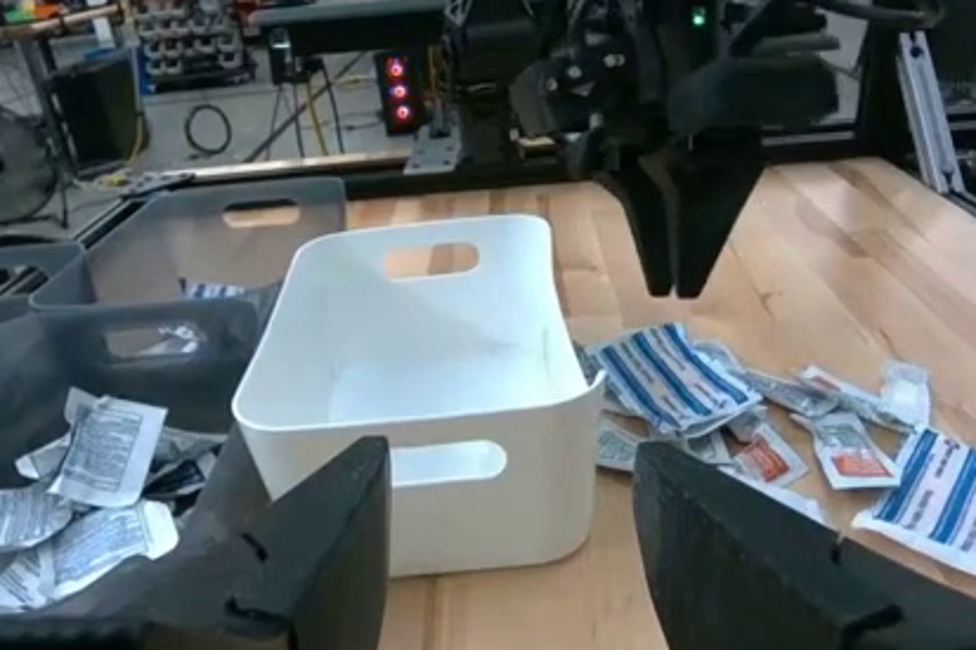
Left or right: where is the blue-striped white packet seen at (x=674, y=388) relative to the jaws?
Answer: Right
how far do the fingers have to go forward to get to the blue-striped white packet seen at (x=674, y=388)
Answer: 25.3cm
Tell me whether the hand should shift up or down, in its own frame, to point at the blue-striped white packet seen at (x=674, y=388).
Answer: Down
